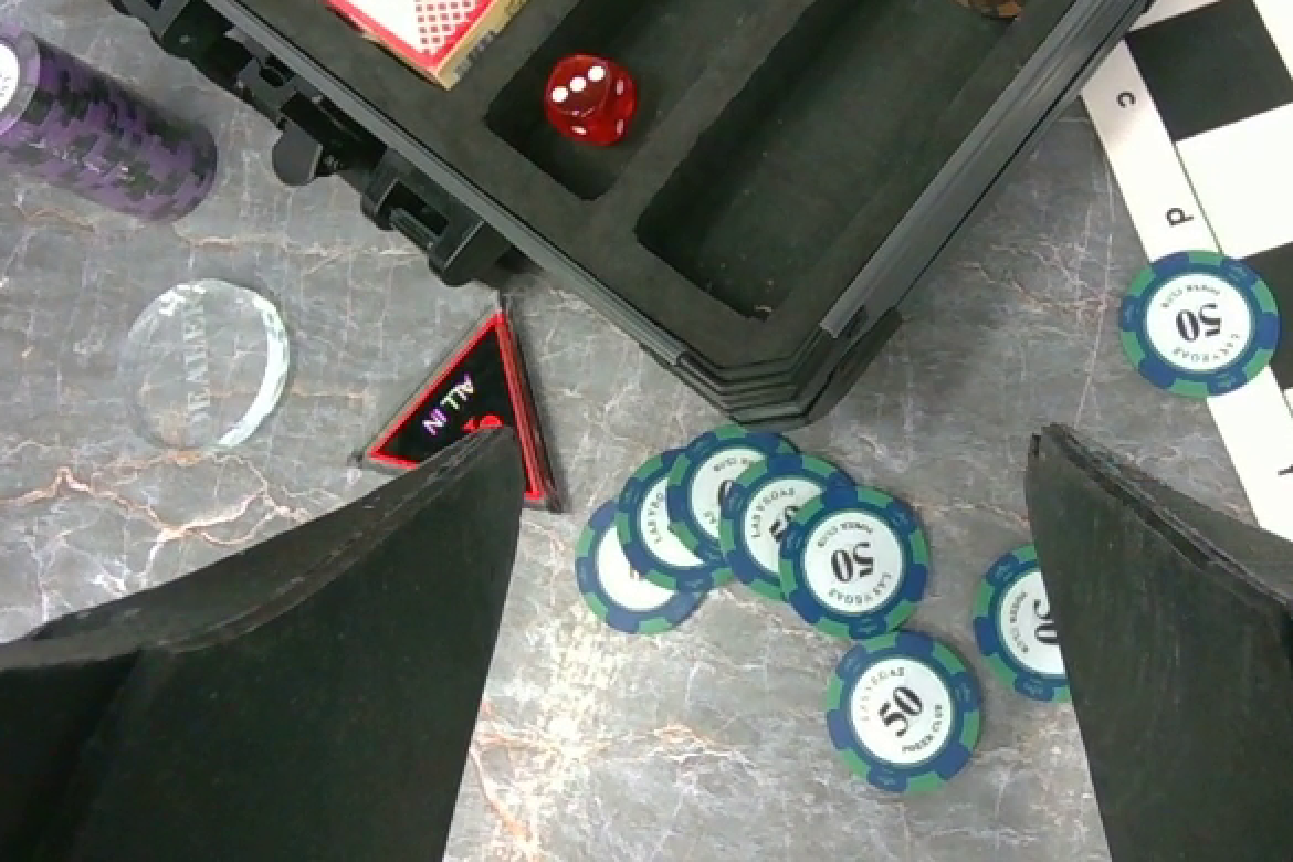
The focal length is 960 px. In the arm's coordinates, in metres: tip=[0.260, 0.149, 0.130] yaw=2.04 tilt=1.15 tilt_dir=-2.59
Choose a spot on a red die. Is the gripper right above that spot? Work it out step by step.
Red die: pixel (589, 87)
Going straight down, the gripper lands at: (857, 499)
Gap right in the image ~ -0.059 m
Gap up in the image ~ 0.101 m
Image right, in the arm's axes = (cos(yaw), sin(yaw)) = (cos(2.04), sin(2.04)) = (-0.452, 0.892)
Image up, in the arm's axes = (-sin(yaw), cos(yaw)) = (-0.892, -0.452)
Move = gap right * image right + gap up * image up = -0.059 * (-0.452, 0.892) + 0.101 * (-0.892, -0.452) = (-0.063, -0.098) m
New position = tip + move = (0.260, 0.149) + (-0.063, -0.098) = (0.197, 0.051) m
Distance to move = sqrt((-0.063)**2 + (-0.098)**2) = 0.117 m
Lined up (within 0.02 m)? 0.117 >= 0.02, so no
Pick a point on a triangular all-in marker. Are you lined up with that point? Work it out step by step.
Triangular all-in marker: pixel (478, 392)
Going straight down, the gripper lands at: (857, 499)
Gap right in the image ~ -0.113 m
Gap up in the image ~ 0.034 m
Image right, in the arm's axes = (cos(yaw), sin(yaw)) = (cos(2.04), sin(2.04)) = (-0.452, 0.892)
Image up, in the arm's axes = (-sin(yaw), cos(yaw)) = (-0.892, -0.452)
Move = gap right * image right + gap up * image up = -0.113 * (-0.452, 0.892) + 0.034 * (-0.892, -0.452) = (0.021, -0.116) m
New position = tip + move = (0.260, 0.149) + (0.021, -0.116) = (0.281, 0.033) m
Distance to move = sqrt(0.021**2 + (-0.116)**2) = 0.118 m
Lined up (within 0.02 m)? 0.118 >= 0.02, so no
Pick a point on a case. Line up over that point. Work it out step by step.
Case: pixel (847, 100)
Going straight down, the gripper lands at: (857, 499)
Gap right in the image ~ 0.005 m
Gap up in the image ~ 0.100 m
Image right, in the arm's axes = (cos(yaw), sin(yaw)) = (cos(2.04), sin(2.04)) = (-0.452, 0.892)
Image up, in the arm's axes = (-sin(yaw), cos(yaw)) = (-0.892, -0.452)
Move = gap right * image right + gap up * image up = 0.005 * (-0.452, 0.892) + 0.100 * (-0.892, -0.452) = (-0.091, -0.041) m
New position = tip + move = (0.260, 0.149) + (-0.091, -0.041) = (0.169, 0.108) m
Distance to move = sqrt((-0.091)**2 + (-0.041)**2) = 0.100 m
Lined up before moving (within 0.02 m)? 0.100 >= 0.02, so no
